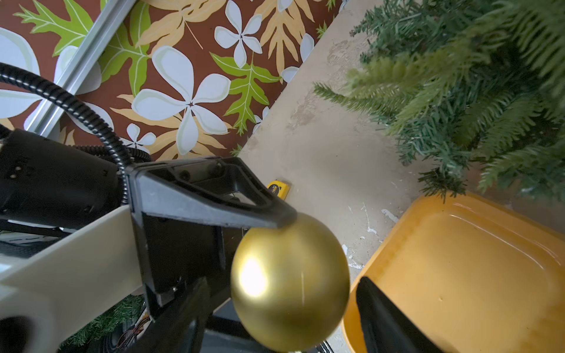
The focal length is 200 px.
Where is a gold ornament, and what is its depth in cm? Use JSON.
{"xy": [289, 267], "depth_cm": 8.3}
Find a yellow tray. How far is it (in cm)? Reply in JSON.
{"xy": [465, 265], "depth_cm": 26.9}
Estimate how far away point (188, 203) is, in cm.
9.8
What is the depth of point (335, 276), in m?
0.087
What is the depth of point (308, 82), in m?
0.597
